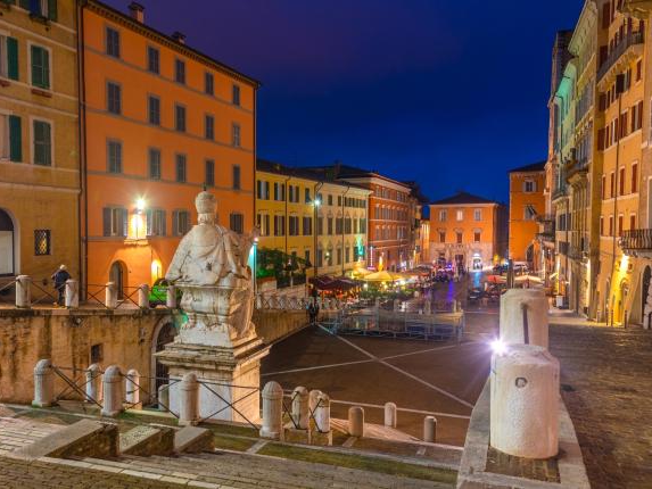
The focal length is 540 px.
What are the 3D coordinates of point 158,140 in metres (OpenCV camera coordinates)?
(-8.87, -5.52, 28.63)

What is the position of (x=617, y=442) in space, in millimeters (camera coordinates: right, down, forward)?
(3512, 2394, 6459)

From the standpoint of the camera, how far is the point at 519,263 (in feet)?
224

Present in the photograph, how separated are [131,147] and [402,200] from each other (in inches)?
2034

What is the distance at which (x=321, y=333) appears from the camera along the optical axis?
24550 millimetres

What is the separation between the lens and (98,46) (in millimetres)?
24427

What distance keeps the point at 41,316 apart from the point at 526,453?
45.9ft

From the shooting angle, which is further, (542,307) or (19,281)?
(19,281)

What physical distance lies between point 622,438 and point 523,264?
63505 millimetres

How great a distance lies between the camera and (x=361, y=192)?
5906 cm

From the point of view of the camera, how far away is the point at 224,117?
34157mm

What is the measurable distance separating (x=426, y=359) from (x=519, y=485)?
1525 centimetres

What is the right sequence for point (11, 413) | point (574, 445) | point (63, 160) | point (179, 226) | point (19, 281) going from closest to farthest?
point (574, 445), point (11, 413), point (19, 281), point (63, 160), point (179, 226)

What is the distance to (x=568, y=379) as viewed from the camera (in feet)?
30.9

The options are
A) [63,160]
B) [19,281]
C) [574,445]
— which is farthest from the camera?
[63,160]

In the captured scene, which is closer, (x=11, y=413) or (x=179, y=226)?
(x=11, y=413)

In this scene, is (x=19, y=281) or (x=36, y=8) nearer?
(x=19, y=281)

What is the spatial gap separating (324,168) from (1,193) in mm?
47142

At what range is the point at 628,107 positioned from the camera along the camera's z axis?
78.2 ft

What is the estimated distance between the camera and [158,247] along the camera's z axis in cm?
2855

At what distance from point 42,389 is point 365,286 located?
107 feet

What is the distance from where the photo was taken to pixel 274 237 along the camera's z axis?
1628 inches

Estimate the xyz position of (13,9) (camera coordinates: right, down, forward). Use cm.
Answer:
(-1169, -878, 2024)
